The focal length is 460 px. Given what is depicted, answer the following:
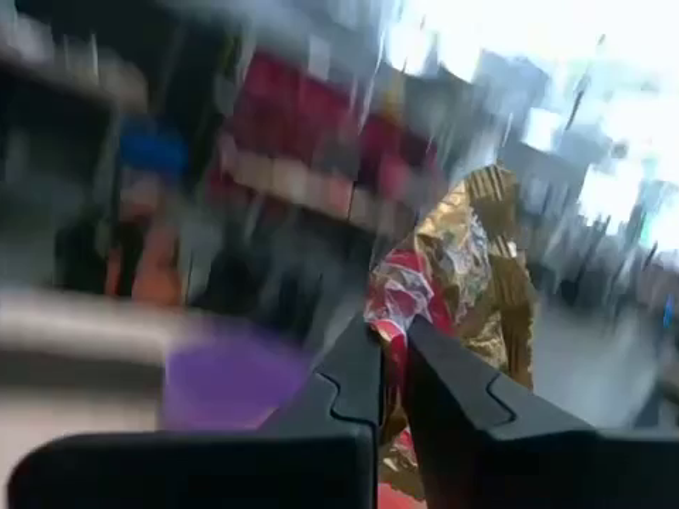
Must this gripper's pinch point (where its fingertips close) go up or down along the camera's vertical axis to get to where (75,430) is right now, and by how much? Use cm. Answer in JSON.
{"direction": "down", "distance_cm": 14.6}

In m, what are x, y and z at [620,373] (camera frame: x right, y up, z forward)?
(2.129, -0.907, 3.386)

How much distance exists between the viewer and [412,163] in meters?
3.249

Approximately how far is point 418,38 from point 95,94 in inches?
79.44

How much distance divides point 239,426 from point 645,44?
373.9 centimetres

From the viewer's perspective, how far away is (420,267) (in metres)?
0.111

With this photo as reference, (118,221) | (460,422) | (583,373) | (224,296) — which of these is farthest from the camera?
(583,373)

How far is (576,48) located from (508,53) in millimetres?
463

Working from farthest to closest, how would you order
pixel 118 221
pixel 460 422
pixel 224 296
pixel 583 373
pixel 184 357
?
1. pixel 583 373
2. pixel 224 296
3. pixel 118 221
4. pixel 184 357
5. pixel 460 422

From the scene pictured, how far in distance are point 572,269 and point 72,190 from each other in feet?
10.907

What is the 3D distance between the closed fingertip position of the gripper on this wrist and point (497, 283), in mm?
36

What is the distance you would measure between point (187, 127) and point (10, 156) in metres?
0.847

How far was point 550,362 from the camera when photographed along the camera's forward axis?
3486 mm

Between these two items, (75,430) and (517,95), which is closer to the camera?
(75,430)

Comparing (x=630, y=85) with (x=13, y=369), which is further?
(x=630, y=85)

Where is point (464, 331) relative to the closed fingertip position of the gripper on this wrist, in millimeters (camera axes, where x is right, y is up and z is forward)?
(19, -1, 8)

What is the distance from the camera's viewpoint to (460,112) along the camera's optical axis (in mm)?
3234

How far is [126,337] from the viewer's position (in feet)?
1.900

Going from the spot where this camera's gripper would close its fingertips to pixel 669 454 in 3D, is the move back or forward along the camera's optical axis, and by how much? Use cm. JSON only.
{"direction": "back", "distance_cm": 7.4}

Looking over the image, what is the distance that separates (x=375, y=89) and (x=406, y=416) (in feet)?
10.516

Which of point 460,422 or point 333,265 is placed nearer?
point 460,422

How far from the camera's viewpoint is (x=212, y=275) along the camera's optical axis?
218.6cm

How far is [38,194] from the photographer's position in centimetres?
207.8

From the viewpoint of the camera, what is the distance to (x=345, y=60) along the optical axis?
2.986m

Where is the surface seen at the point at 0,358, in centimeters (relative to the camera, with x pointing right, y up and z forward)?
(-33.4, -10.3, 45.4)

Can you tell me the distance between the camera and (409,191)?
3273mm

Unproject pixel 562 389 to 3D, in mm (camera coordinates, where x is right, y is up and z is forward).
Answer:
(1720, -1044, 3465)
